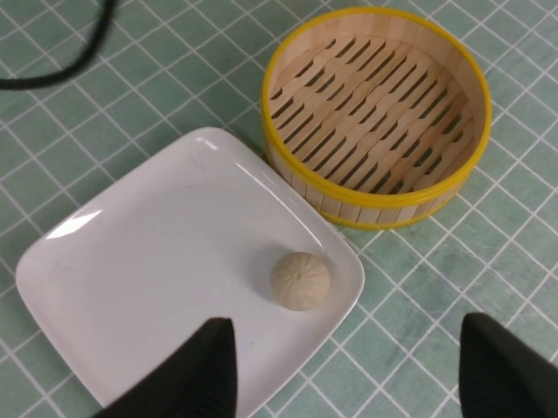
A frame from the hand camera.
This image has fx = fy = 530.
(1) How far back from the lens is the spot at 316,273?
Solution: about 45.7 cm
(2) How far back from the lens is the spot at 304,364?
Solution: about 44.6 cm
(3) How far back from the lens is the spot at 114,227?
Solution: about 51.3 cm
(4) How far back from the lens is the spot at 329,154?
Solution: about 52.5 cm
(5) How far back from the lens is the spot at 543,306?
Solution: about 48.6 cm
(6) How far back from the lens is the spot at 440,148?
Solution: about 52.6 cm
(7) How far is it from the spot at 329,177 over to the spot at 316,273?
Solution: about 10.5 cm
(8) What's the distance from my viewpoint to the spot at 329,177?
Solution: about 51.4 cm
